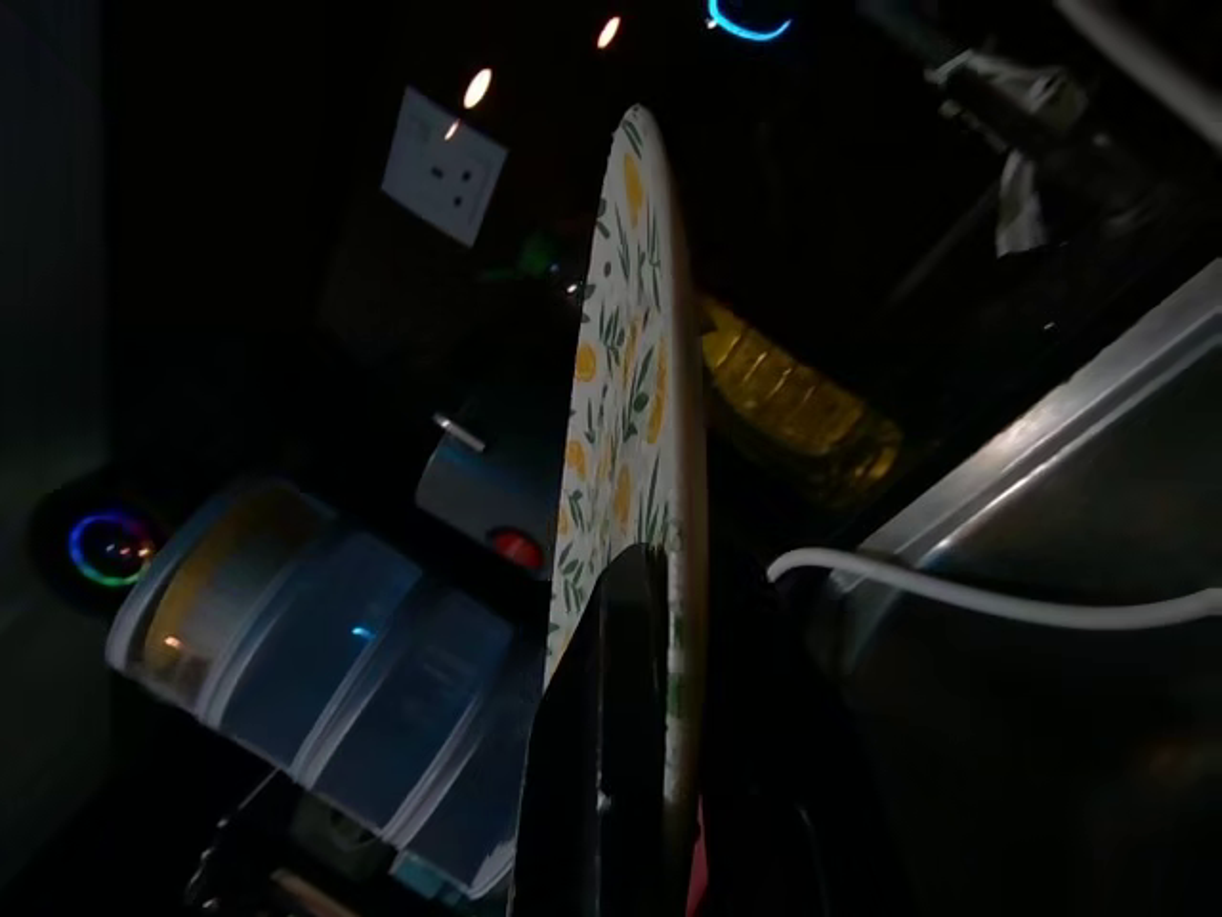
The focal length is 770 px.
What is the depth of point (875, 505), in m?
0.46
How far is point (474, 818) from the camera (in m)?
0.64
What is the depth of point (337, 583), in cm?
66.7
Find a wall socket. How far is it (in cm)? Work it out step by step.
Location: (443, 167)
Opposite edges: (394, 138), (489, 199)
Span in the image = sqrt((489 - 394)^2 + (199 - 138)^2) = 113 px
Actual span ≈ 8.0 cm
Distance = focal length * actual span / span in the image = 770 * 8.0 / 113 = 54.5 cm
